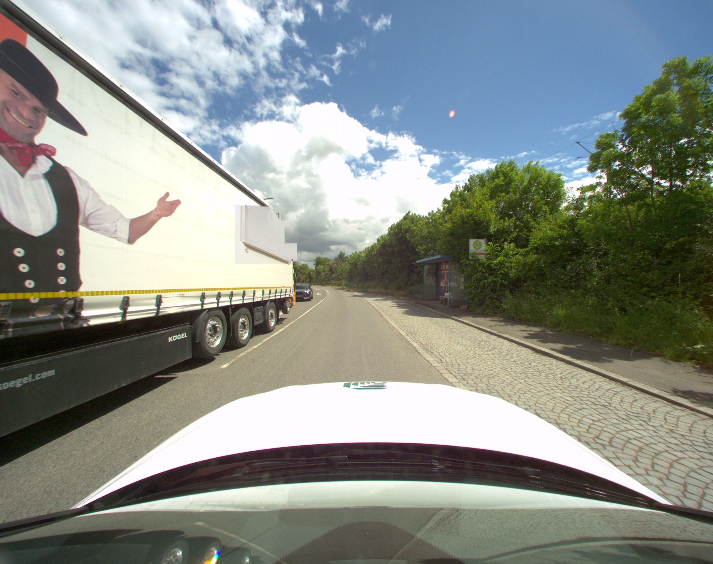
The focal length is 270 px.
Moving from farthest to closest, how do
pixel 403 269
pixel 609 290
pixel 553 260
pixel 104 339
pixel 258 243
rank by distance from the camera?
pixel 403 269 → pixel 553 260 → pixel 609 290 → pixel 258 243 → pixel 104 339

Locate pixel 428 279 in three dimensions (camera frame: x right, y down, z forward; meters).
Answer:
(4.82, -0.06, 19.30)

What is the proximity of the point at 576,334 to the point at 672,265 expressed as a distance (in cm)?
292

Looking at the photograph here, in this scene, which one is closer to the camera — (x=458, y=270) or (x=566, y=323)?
(x=566, y=323)

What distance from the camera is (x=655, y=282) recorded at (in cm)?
692

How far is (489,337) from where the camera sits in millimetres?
7420

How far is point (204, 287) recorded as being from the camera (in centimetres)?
487

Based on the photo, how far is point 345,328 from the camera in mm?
8856

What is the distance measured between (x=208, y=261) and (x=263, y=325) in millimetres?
3879

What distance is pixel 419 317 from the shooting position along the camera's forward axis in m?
11.2

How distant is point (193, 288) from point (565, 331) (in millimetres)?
9413

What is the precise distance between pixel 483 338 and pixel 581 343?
6.90 feet

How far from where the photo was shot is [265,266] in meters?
7.84

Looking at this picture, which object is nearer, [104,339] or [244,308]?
[104,339]

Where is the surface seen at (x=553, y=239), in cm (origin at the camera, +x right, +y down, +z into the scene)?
(723, -152, 1006)

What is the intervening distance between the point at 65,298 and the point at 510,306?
1214 cm

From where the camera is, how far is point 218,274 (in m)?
5.35

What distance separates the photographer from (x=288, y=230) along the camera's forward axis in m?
10.4

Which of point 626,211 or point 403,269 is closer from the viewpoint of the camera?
point 626,211

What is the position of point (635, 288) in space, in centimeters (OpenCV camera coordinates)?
(763, 23, 743)

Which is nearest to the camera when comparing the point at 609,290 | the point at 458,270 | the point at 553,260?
the point at 609,290

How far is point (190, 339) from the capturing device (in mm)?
4540

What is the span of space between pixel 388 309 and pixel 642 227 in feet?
33.0
